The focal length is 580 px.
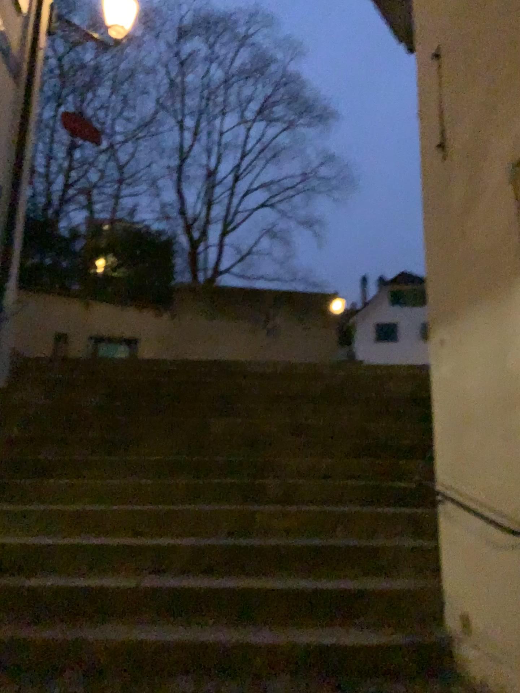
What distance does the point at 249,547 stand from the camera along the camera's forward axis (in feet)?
12.1

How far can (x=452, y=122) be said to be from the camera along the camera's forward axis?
3.06 m

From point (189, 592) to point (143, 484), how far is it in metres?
1.22

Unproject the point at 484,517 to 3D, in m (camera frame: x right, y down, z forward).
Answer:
(0.98, 0.77, 2.53)

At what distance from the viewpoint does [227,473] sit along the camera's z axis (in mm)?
4500

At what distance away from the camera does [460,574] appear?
2.71m

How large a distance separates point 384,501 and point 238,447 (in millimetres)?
1353

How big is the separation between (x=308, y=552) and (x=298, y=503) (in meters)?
0.52

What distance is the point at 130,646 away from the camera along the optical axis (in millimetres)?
2787

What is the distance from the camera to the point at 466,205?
2836mm

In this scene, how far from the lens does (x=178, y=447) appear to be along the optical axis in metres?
4.93

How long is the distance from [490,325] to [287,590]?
6.12 ft

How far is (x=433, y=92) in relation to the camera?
10.9 feet

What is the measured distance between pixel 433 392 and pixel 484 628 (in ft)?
3.58

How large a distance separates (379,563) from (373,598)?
11.5 inches

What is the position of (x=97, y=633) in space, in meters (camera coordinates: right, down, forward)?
(-0.80, 1.45, 2.88)

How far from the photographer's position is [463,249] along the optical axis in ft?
9.31

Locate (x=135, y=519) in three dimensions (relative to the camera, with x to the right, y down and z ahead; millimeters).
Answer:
(-821, 1201, 3877)
